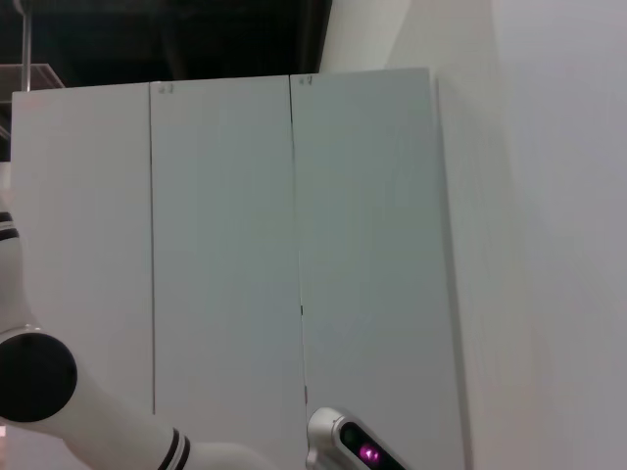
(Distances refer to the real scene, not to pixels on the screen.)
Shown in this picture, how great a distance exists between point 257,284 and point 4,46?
3.465m

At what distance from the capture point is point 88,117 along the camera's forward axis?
61.37 inches

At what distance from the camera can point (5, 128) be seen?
4.767m

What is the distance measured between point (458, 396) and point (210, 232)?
2.396 feet

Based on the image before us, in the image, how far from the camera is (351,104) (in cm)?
154.7

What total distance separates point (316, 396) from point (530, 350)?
0.588 metres

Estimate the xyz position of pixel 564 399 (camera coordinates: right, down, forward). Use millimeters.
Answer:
(370, 244, 906)

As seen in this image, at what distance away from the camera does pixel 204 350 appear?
1469 millimetres

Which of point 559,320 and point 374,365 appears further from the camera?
point 374,365

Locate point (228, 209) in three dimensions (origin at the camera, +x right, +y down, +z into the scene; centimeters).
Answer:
(-23.4, -7.4, 151.9)

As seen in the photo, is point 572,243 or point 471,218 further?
point 471,218

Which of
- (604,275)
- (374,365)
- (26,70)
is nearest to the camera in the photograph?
(604,275)

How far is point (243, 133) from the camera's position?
1.548 m

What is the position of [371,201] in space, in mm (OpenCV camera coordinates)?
(132, -93, 1505)

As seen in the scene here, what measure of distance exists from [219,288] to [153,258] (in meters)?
0.189

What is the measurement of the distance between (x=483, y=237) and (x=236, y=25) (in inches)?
135.89

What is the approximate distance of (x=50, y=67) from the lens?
4126 mm

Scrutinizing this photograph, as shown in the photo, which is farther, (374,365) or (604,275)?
(374,365)

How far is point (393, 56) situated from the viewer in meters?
1.917

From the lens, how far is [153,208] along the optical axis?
1.528 metres

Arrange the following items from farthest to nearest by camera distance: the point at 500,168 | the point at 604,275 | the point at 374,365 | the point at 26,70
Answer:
the point at 26,70 → the point at 374,365 → the point at 500,168 → the point at 604,275

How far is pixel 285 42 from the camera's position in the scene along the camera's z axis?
4.420 m

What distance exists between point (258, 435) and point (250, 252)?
0.444 m
